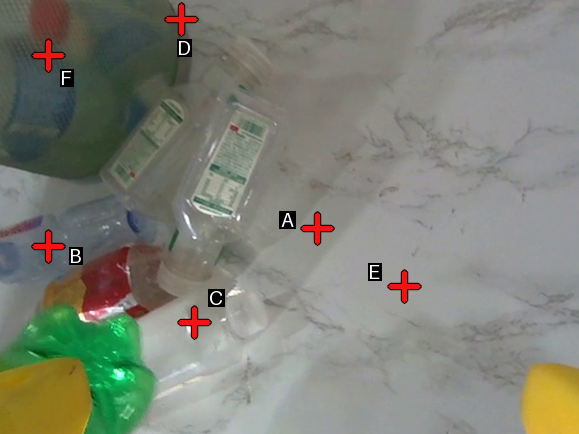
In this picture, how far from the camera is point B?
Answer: Approximately 39.7 cm.
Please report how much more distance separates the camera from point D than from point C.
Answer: Approximately 11.0 cm.
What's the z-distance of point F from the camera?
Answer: Approximately 30.4 cm.
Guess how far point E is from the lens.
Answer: Approximately 31.8 cm.
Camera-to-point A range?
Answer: Approximately 35.2 cm.
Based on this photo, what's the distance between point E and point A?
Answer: Approximately 7.9 cm.
